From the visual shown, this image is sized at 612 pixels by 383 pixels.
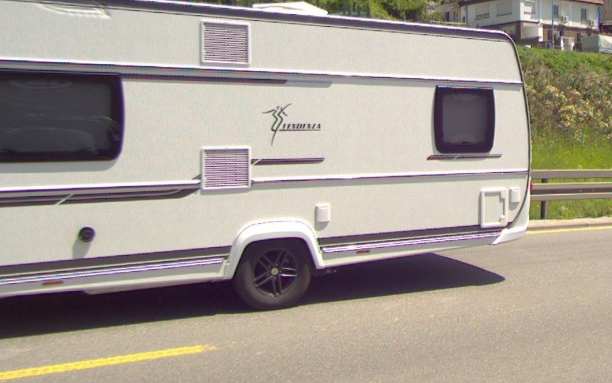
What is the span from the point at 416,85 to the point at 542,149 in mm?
1729

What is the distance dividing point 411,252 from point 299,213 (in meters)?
1.22

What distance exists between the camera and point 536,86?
21.9 feet

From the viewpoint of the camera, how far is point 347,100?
601 centimetres

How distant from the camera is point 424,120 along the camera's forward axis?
6.29 metres

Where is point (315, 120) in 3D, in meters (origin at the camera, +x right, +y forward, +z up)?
(0.09, 5.93, 0.60)

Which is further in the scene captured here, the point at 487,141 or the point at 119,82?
the point at 487,141

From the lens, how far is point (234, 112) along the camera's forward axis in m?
5.78

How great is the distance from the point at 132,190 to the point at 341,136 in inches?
70.4

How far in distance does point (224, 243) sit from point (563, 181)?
3.69 m

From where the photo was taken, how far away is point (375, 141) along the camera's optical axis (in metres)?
6.15

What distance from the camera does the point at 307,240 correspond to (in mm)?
6020

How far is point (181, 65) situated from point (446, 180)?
269 cm

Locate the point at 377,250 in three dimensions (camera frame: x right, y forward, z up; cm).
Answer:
(68, 627, -54)

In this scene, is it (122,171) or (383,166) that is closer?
(122,171)

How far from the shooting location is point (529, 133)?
6.82 m

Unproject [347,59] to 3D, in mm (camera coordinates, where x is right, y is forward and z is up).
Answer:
(375, 6003, 1153)

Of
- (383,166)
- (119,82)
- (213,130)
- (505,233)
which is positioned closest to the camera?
(119,82)

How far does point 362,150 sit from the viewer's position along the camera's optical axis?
613 centimetres

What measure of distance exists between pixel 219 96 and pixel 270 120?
0.46 metres

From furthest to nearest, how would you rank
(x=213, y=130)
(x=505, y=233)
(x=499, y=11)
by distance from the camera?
(x=499, y=11) > (x=505, y=233) > (x=213, y=130)

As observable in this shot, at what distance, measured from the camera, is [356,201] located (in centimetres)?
611

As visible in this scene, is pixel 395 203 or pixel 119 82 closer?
pixel 119 82
